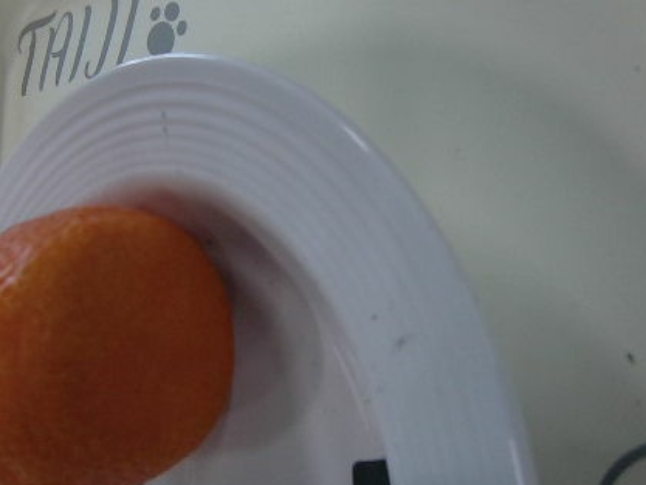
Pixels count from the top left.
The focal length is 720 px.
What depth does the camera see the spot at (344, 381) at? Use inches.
Approximately 6.6in.
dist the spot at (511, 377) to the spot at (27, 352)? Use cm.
Approximately 10.7cm.
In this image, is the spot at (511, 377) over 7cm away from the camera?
Yes.
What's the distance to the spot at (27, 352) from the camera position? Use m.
Approximately 0.156m.
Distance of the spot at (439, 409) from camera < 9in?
Yes.
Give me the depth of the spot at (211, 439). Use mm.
Approximately 197mm.
